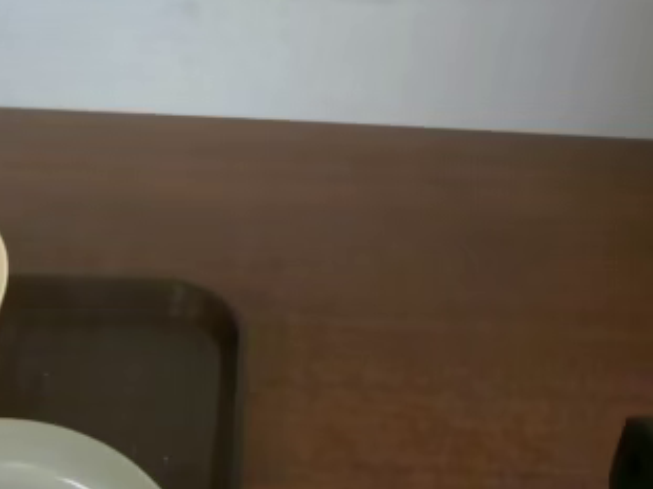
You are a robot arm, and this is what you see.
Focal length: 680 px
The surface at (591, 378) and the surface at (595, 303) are 2.9 in apart.
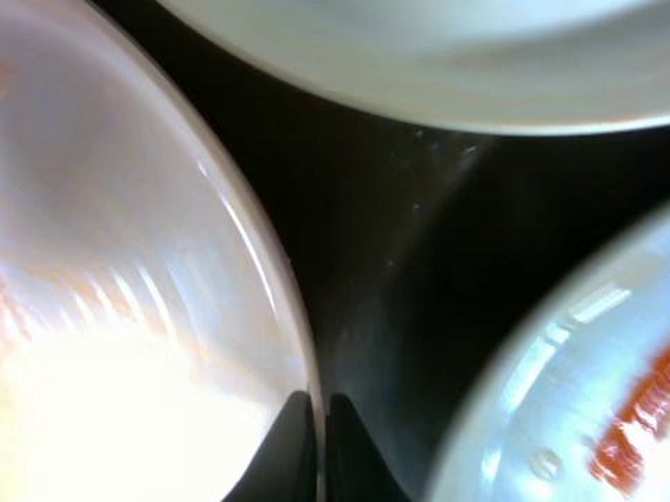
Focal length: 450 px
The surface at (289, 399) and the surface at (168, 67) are 3.0 in apart.
